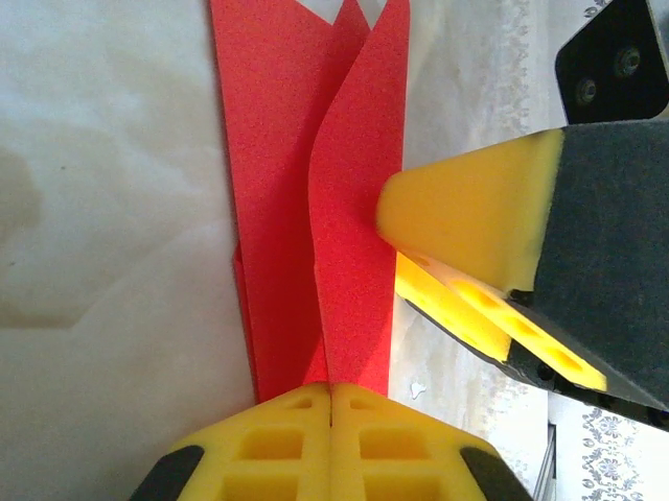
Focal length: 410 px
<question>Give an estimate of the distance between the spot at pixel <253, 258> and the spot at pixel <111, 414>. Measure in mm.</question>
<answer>38</answer>
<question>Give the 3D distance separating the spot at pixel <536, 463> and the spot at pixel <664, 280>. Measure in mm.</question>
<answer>471</answer>
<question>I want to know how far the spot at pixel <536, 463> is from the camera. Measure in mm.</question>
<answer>450</answer>
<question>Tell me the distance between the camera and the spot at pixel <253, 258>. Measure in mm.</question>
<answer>87</answer>
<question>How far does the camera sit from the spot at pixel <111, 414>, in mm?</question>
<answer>64</answer>
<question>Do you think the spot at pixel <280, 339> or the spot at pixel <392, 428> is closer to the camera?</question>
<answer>spot at pixel <392, 428></answer>
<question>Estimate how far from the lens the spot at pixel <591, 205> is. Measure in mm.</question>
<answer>76</answer>
